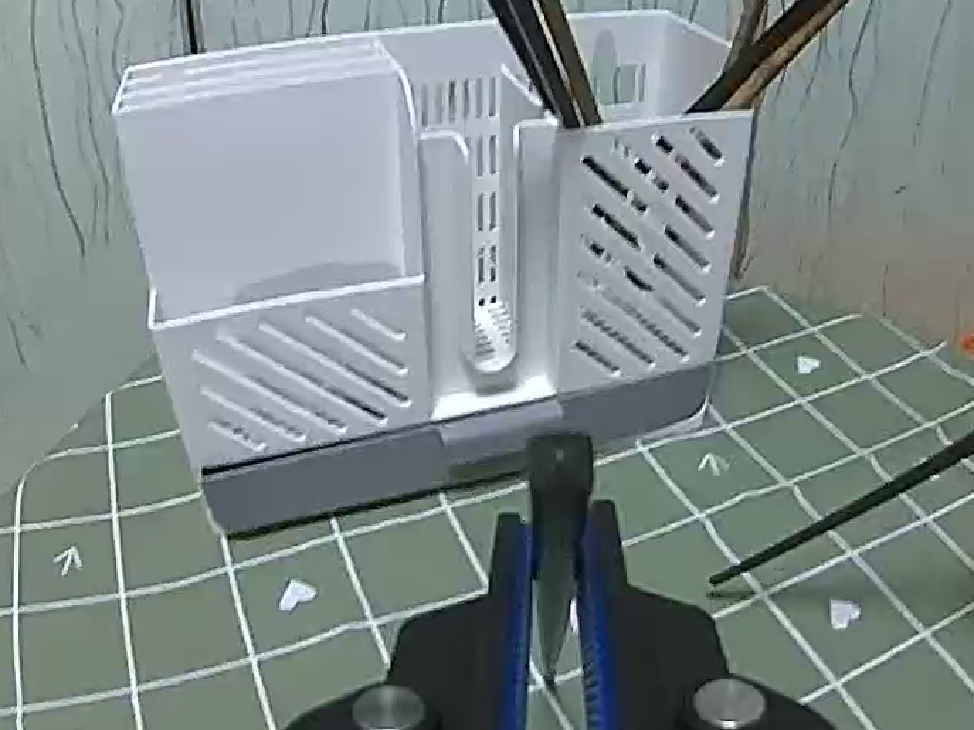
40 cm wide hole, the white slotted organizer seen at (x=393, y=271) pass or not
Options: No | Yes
Yes
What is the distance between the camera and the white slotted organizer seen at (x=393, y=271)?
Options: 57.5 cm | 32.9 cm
32.9 cm
